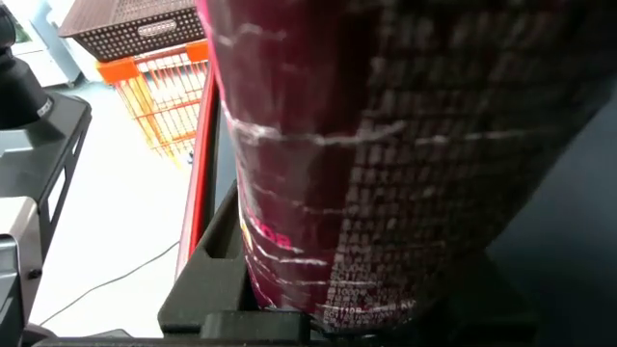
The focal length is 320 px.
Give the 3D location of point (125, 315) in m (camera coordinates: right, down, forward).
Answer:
(-0.600, 0.473, 1.045)

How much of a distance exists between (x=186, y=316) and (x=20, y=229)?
0.343 meters

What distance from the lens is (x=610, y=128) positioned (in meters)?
0.205

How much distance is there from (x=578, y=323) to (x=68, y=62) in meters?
2.213

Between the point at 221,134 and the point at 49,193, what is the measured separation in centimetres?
24.4

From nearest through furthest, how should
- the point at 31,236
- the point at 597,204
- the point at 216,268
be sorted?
the point at 216,268
the point at 597,204
the point at 31,236

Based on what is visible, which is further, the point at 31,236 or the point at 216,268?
the point at 31,236

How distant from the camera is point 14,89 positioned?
36.1 centimetres

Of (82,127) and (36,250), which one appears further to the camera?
(82,127)

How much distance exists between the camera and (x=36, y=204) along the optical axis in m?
0.328

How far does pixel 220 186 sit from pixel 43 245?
0.262 meters

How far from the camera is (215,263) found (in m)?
0.083

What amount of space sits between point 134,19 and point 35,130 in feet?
1.065

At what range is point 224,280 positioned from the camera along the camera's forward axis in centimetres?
7.9

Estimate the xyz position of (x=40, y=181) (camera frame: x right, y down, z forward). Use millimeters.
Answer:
(-293, 9, 346)

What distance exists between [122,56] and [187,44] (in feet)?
0.423

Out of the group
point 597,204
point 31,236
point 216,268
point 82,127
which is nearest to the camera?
point 216,268

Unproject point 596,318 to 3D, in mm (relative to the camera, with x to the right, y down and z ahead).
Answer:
(128, 64, 139)

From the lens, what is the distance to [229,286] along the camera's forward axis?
3.03 inches

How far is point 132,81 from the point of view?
691 millimetres

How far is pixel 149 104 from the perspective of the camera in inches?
29.35

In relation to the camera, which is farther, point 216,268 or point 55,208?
point 55,208

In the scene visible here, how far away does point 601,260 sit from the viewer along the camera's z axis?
0.154 metres
